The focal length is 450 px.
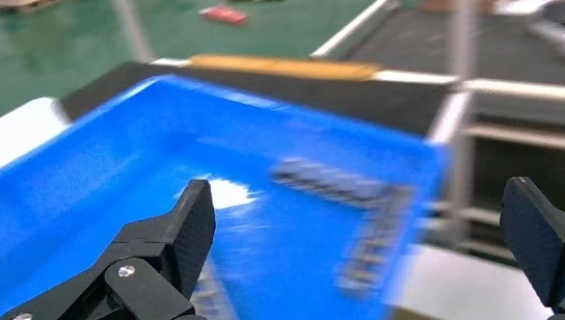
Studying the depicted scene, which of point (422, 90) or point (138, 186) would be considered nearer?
point (138, 186)

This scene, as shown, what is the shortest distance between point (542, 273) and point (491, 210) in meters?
1.354

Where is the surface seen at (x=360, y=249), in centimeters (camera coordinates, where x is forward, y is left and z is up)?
(39.3, -7.0, -8.0)

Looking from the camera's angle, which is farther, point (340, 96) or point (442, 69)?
point (442, 69)

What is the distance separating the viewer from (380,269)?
1.232 ft

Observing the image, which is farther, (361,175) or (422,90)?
(422,90)

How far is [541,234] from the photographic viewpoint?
12.1cm

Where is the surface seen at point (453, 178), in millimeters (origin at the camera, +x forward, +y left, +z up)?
(770, -302, -32)

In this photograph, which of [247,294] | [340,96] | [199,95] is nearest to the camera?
[247,294]

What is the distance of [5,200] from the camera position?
0.422m

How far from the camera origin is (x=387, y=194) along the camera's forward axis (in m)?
0.441

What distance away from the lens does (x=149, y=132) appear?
21.35 inches

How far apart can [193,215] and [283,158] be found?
0.372 m

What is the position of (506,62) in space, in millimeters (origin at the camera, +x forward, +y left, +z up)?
(1251, -648, 282)

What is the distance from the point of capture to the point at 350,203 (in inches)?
17.88

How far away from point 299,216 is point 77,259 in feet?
0.666

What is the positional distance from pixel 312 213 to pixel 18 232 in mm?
270

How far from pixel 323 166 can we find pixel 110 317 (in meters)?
0.389

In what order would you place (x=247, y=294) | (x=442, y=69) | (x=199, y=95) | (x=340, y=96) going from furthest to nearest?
1. (x=442, y=69)
2. (x=340, y=96)
3. (x=199, y=95)
4. (x=247, y=294)

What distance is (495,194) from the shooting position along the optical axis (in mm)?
1393

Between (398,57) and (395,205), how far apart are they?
44.80 inches

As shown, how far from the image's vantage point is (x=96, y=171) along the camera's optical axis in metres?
0.492

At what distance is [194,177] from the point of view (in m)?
0.498
